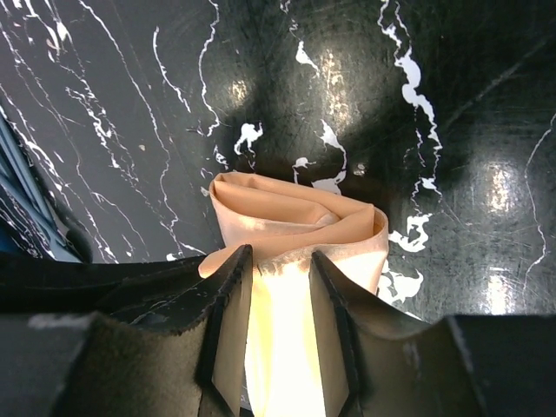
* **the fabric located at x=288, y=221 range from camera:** 6 inches
